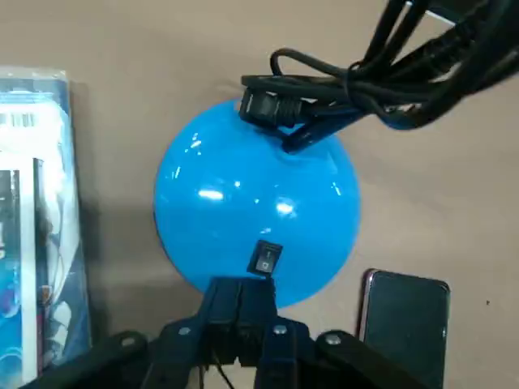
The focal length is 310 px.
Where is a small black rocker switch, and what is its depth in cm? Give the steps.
Location: (264, 259)
Opposite edges: (259, 274), (270, 242)
Span in the image = √((270 - 259)² + (274 - 242)²) = 34 px
Actual span ≈ 1.8 cm
Distance = focal length · actual span / span in the image = 310 · 1.8 / 34 = 16.4 cm
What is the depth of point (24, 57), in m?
0.178
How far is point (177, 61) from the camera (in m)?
0.204
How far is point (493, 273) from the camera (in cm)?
26.4
